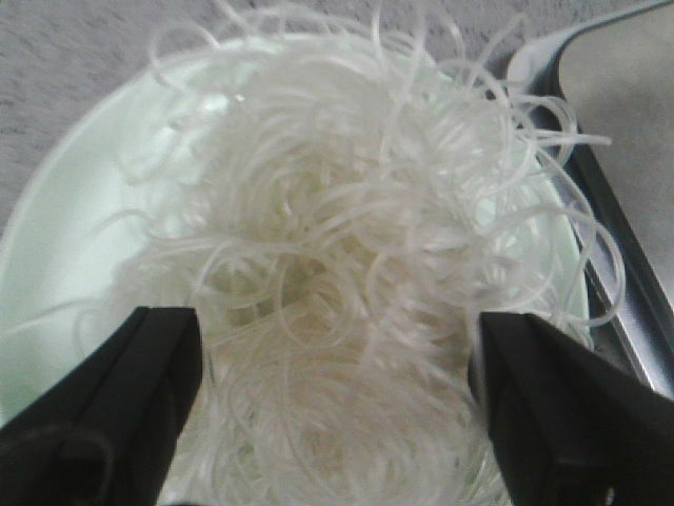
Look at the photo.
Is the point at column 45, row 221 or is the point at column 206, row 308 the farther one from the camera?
point at column 45, row 221
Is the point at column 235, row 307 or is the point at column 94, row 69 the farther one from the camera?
point at column 94, row 69
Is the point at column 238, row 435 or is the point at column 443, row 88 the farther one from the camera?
point at column 443, row 88
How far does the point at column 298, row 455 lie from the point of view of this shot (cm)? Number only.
11.4
